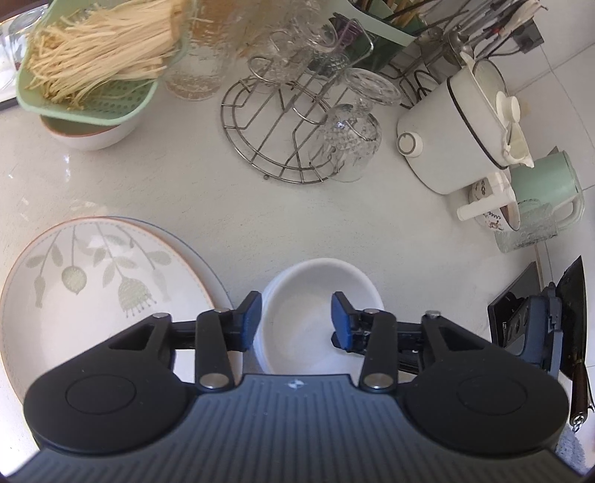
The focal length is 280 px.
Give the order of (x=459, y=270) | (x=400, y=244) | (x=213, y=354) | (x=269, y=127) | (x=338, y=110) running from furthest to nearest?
1. (x=459, y=270)
2. (x=400, y=244)
3. (x=269, y=127)
4. (x=338, y=110)
5. (x=213, y=354)

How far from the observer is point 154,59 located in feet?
0.461

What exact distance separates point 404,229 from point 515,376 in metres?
0.343

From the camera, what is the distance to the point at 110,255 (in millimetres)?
179

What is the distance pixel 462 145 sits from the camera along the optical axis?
1.086 feet

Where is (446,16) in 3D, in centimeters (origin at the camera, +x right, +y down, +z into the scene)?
(28.5, -41.3, 35.0)

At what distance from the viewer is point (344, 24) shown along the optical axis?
25.7cm

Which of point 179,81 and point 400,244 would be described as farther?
point 400,244

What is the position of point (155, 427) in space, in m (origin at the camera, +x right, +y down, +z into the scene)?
(-0.028, 0.039, 0.040)

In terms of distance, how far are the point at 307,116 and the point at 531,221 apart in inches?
20.71

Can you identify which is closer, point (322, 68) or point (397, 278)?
point (322, 68)

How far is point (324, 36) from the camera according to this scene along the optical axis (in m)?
0.229

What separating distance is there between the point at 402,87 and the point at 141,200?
20.96 inches

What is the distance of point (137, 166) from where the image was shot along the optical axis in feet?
0.774

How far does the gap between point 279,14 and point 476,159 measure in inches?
12.73

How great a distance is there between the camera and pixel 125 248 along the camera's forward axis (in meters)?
0.181

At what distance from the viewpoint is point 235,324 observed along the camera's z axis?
0.100 meters
